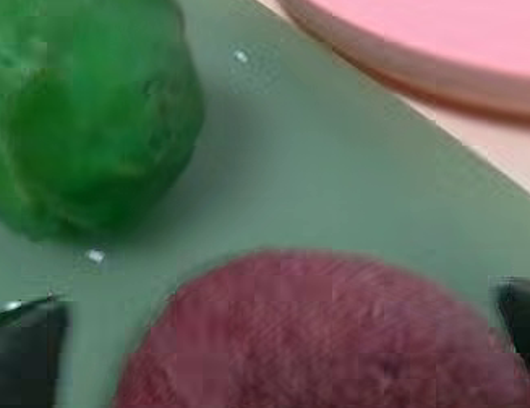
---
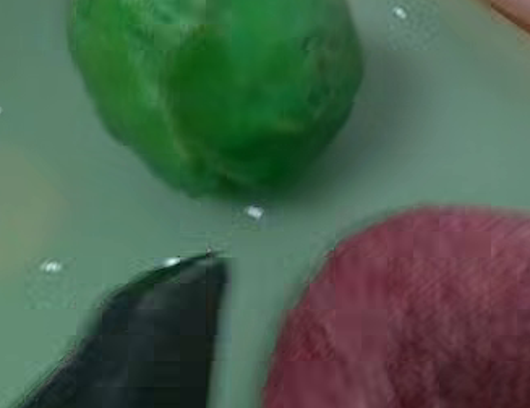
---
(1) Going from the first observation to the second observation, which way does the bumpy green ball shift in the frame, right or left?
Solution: Right
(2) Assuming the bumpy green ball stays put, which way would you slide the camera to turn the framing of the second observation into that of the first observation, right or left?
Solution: Right
